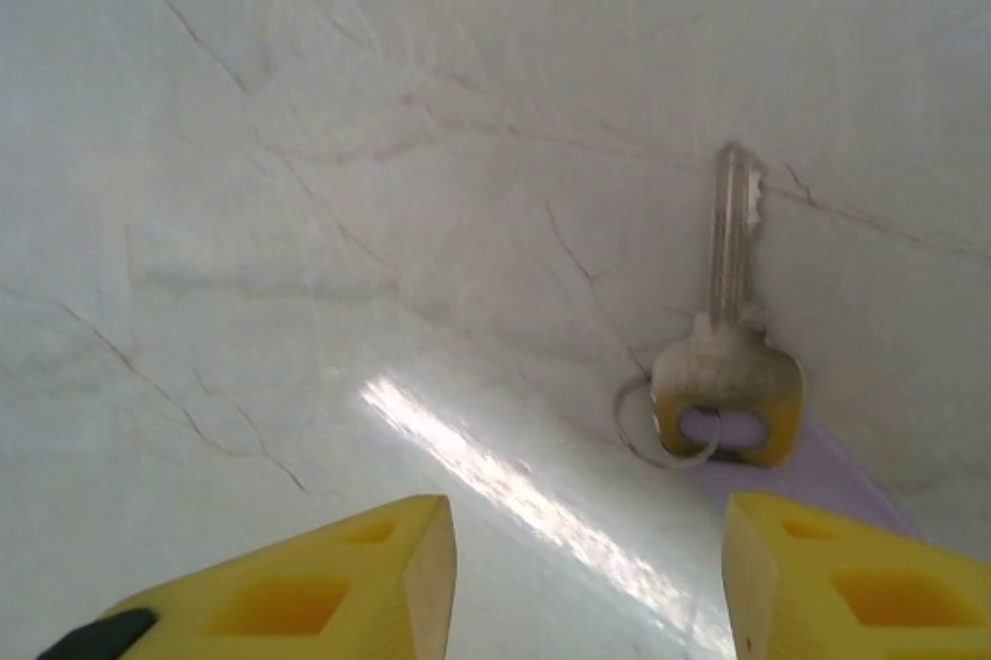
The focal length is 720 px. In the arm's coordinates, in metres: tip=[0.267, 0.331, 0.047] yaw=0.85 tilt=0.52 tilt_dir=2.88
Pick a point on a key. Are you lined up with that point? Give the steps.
Key: at (722, 369)
Spot straight below the gripper: (635, 458)
Error right in the picture ≈ 0.015 m
Error up in the picture ≈ 0.017 m
Picture right, in the arm's axes = (cos(yaw), sin(yaw)) = (cos(0.85), sin(0.85)) = (0.660, 0.751)
Picture up, in the arm's axes = (-sin(yaw), cos(yaw)) = (-0.751, 0.660)
Move = error right · picture right + error up · picture up = 0.015 · (0.660, 0.751) + 0.017 · (-0.751, 0.660) = (-0.003, 0.022) m
New position = tip + move = (0.267, 0.331) + (-0.003, 0.022) = (0.264, 0.353) m
Distance to move = √((-0.003)² + 0.022²) = 0.022 m
Lined up (within 0.02 m)? 0.022 ≥ 0.02, so no
